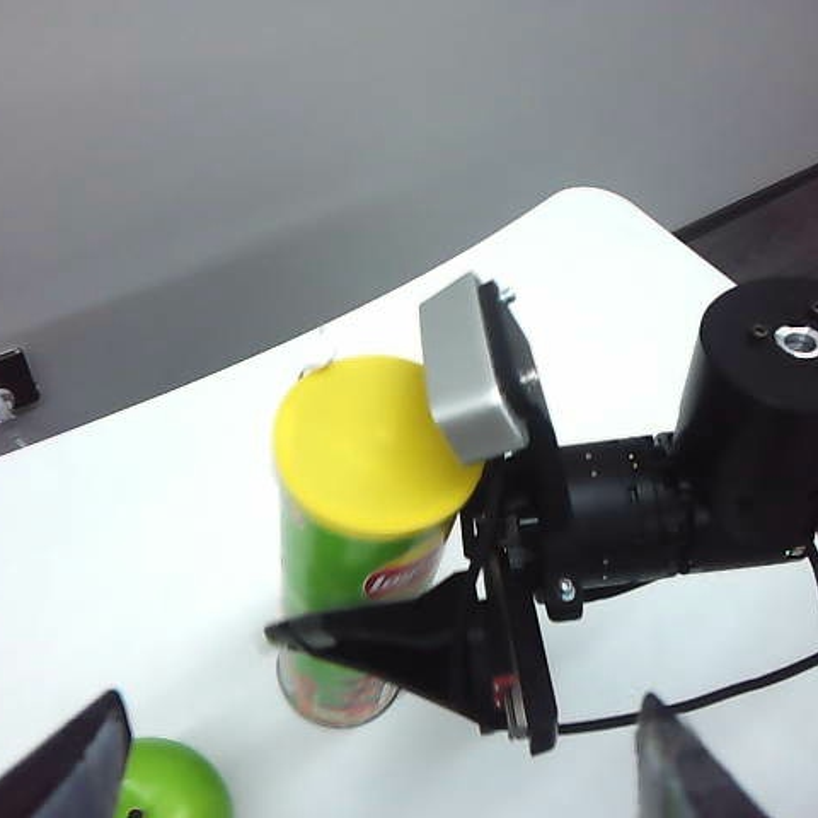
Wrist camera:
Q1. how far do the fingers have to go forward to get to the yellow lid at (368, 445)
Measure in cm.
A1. 14.4 cm

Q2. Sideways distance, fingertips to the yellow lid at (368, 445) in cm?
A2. 1.9 cm to the left

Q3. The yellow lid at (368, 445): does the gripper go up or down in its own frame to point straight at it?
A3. down

